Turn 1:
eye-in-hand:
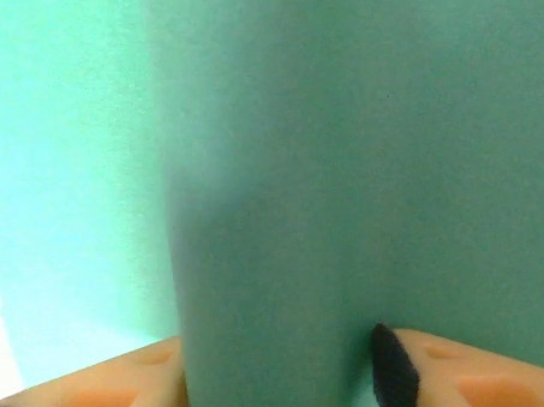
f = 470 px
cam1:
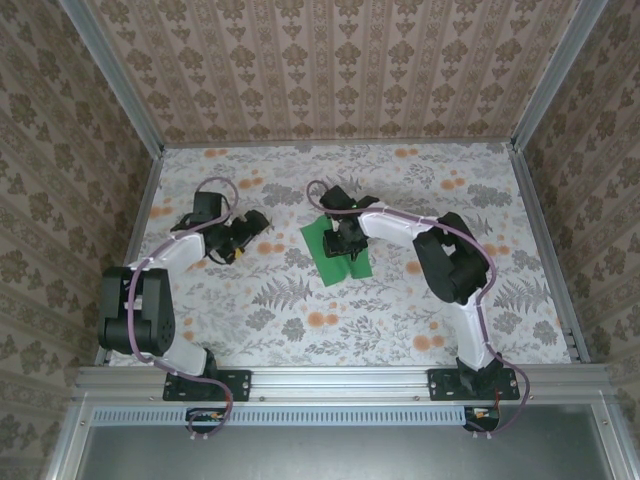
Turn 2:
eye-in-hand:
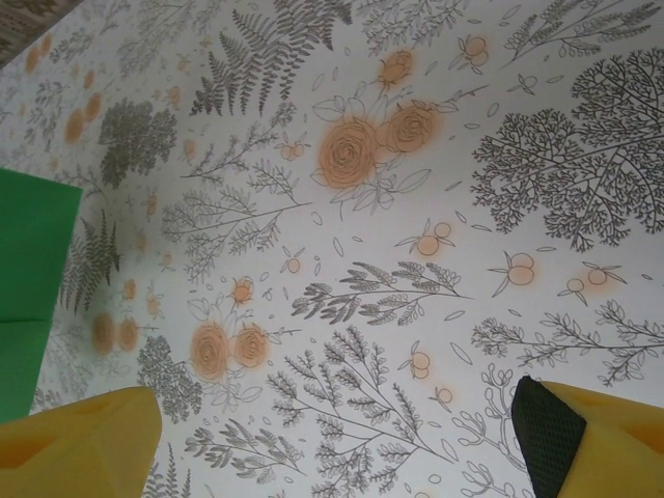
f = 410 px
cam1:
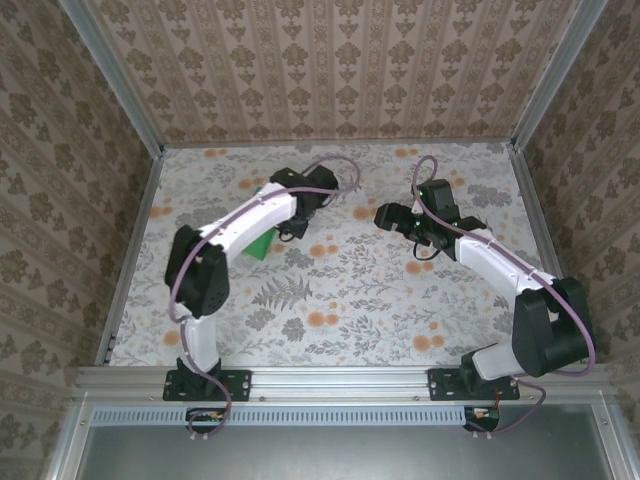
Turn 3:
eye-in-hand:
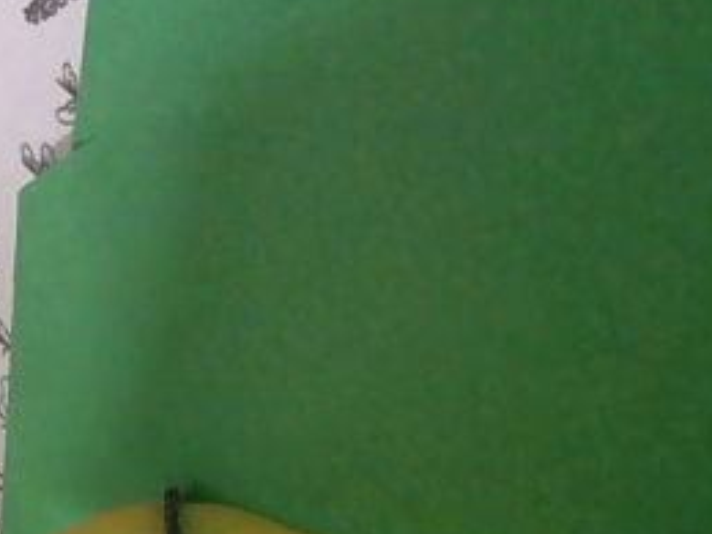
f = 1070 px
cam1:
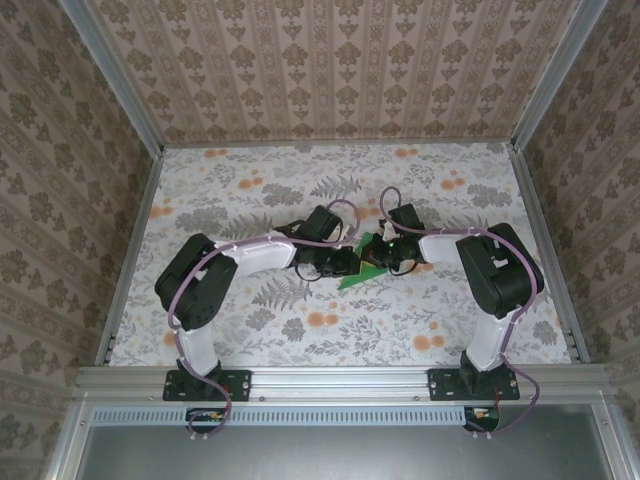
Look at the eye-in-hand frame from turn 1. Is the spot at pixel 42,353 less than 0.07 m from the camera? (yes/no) no
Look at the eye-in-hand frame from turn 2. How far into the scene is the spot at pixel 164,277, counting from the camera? roughly 0.332 m
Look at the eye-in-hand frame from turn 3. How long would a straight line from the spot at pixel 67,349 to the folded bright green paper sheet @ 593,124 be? roughly 0.054 m
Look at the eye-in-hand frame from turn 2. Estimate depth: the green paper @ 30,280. roughly 0.290 m
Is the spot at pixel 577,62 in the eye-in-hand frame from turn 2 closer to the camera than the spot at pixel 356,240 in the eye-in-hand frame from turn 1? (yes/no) no
